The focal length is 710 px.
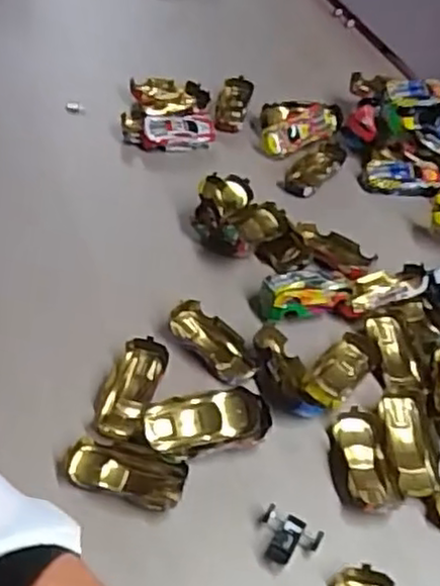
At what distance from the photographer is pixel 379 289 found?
494mm

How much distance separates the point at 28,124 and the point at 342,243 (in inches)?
11.49

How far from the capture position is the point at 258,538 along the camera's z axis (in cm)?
36.2

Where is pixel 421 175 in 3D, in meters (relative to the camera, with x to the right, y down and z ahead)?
(0.162, -0.095, 0.587)

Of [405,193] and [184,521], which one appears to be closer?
[184,521]

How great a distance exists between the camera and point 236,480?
1.255ft

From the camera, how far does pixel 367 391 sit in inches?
17.55

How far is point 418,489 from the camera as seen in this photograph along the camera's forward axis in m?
0.392

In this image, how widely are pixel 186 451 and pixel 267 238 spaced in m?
0.196

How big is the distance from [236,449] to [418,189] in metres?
0.298

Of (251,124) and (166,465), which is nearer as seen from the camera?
(166,465)

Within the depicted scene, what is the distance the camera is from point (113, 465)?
37.9cm

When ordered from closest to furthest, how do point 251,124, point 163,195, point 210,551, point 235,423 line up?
1. point 210,551
2. point 235,423
3. point 163,195
4. point 251,124

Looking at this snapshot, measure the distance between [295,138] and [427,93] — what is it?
125 millimetres

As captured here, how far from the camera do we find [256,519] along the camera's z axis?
36.8cm

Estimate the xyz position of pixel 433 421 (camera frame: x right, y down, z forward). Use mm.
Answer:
(122, 74, 410)

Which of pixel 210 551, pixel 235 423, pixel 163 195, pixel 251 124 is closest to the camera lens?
pixel 210 551

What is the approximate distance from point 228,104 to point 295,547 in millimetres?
417

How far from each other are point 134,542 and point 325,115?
1.329 feet

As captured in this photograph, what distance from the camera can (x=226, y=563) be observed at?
0.353 metres

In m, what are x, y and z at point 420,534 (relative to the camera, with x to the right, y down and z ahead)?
(0.107, 0.129, 0.380)

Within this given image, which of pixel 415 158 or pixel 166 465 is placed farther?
pixel 415 158

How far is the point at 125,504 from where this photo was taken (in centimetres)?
36.2
